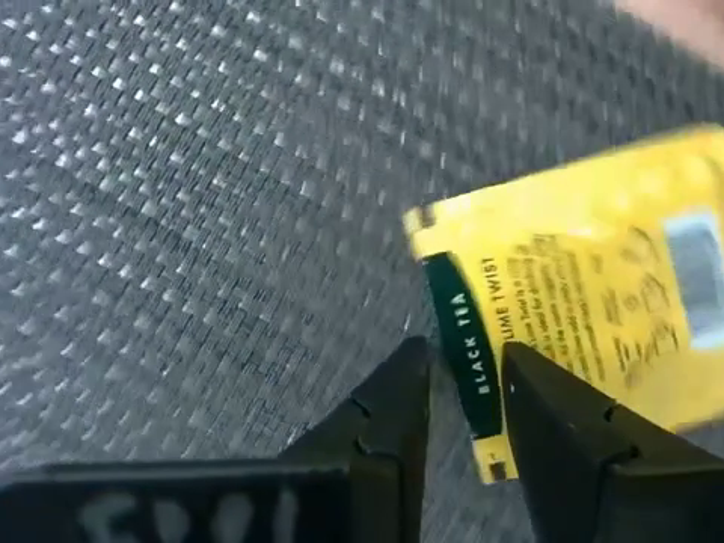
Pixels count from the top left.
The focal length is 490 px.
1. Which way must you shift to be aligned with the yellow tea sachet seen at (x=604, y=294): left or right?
From what I can see, right.
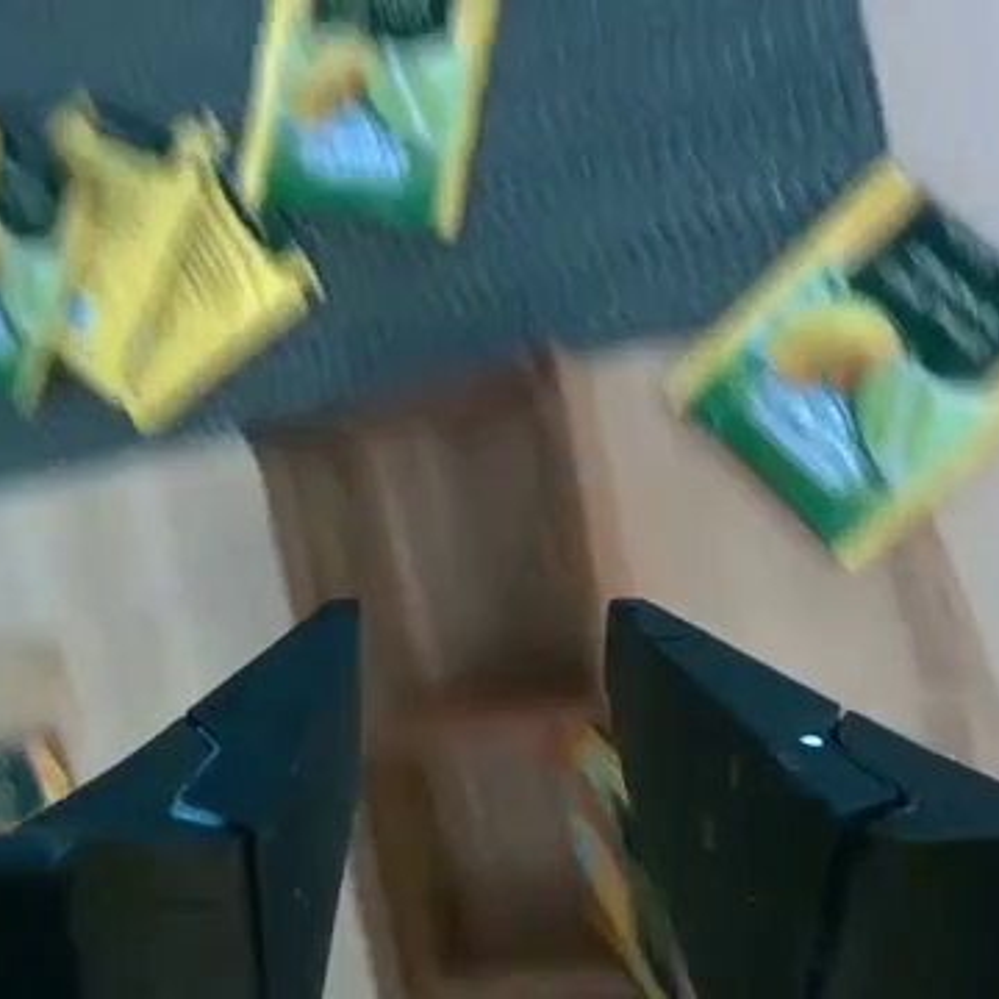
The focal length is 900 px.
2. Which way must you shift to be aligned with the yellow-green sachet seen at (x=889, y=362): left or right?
From what I can see, right.
